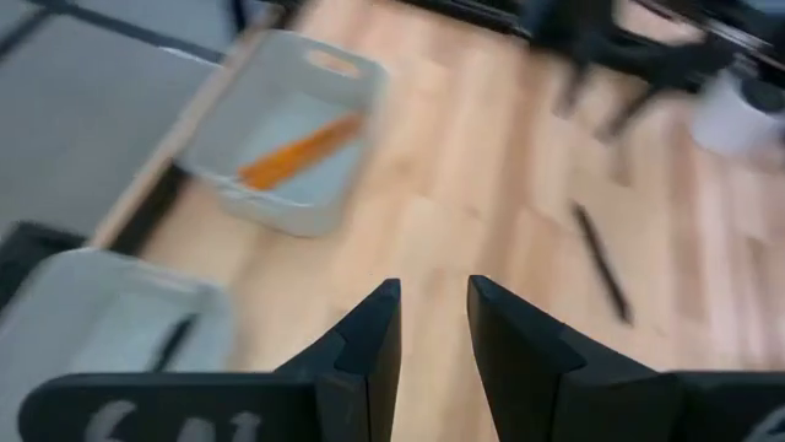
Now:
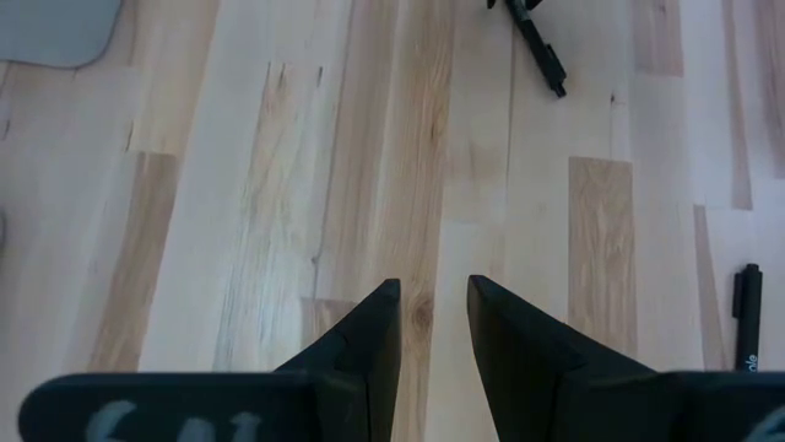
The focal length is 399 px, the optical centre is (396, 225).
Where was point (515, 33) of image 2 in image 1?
[594, 272]
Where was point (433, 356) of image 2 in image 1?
out of view
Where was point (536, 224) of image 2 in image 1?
hidden
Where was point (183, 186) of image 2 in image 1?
hidden
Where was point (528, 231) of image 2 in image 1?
hidden
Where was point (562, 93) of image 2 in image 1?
[625, 323]
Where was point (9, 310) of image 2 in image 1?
hidden
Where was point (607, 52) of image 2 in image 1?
[656, 298]
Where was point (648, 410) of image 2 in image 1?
on the gripper
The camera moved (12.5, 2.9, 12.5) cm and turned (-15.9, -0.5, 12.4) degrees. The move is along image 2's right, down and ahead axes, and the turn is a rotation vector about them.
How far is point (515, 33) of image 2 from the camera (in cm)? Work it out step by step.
Match in image 1: (594, 272)
Lens distortion: small
With the camera's turn undone = (594, 272) rotated by (15.9, 0.5, -12.4) degrees = (596, 116)
Shift in y = 116 − 33 = 83 px
Pixels from centre = 116 − 225 = -109 px
Depth = (focal length × move down − pixels from centre × move ahead) ÷ shift = (399 × 2.9 − (-109) × 12.5) ÷ 83 = (1157.1 − (-1362.5)) ÷ 83 = 2519.6 ÷ 83 = 30.4 cm
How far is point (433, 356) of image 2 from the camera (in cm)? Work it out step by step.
Match in image 1: out of view, so can't triangulate
Depth by eye ≈ 24.5 cm
